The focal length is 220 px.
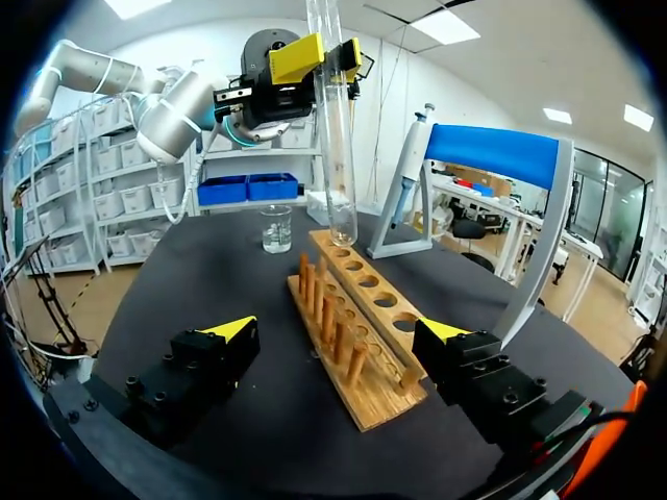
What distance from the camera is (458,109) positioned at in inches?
108.38

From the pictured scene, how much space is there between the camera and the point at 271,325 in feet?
0.819

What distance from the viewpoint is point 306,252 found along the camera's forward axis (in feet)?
1.433

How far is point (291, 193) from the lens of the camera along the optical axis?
5.750 feet

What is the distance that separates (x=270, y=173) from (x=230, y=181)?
44.4 cm

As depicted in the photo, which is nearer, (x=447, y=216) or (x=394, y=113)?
(x=394, y=113)

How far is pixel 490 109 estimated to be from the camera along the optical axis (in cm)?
303.0

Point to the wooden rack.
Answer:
(354, 332)

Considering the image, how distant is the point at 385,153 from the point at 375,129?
1.124 ft

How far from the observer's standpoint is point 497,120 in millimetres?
3214

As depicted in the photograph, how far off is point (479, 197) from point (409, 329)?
1.769 meters

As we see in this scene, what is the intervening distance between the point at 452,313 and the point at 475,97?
4440mm

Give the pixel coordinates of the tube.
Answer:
(334, 156)

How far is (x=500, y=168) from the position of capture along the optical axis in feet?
0.695

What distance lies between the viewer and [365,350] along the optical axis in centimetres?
14.2

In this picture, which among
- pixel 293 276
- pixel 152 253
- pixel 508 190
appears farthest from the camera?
pixel 508 190

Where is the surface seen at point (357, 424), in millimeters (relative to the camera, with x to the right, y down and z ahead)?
(17, 150, 136)

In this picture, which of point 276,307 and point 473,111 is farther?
point 473,111

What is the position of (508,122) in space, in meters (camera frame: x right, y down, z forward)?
(3.980, -2.833, 3.384)
